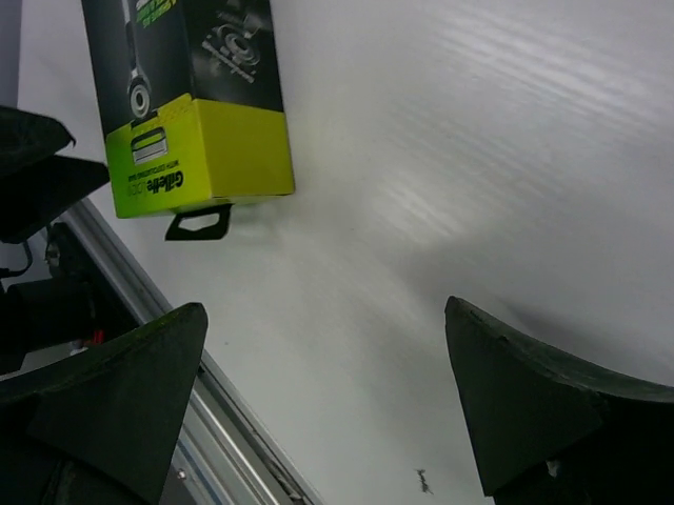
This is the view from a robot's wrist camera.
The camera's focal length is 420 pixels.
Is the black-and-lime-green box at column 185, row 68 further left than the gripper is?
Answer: Yes
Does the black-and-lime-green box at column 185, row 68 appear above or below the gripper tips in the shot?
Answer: Above
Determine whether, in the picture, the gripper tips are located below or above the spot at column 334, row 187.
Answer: Below
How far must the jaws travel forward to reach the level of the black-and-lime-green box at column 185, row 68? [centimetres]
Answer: 10.2 centimetres
